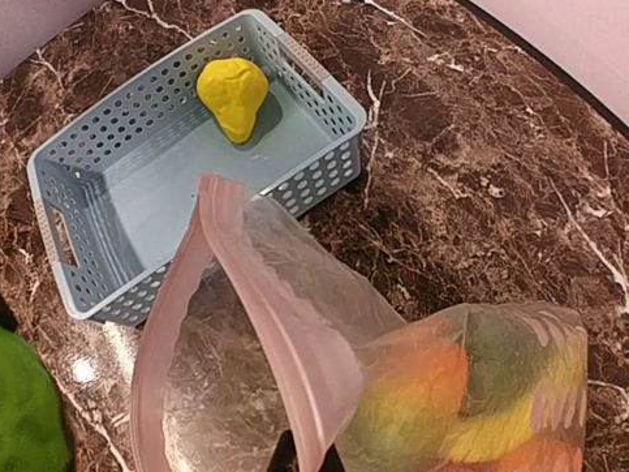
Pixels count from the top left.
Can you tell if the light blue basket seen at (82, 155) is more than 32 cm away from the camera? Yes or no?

yes

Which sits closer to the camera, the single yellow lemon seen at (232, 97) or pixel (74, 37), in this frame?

The nearer one is the single yellow lemon seen at (232, 97).

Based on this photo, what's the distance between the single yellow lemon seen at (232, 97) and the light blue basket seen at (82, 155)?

Looks like 18.1 cm.

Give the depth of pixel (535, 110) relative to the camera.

Somewhere near 42.2 cm.

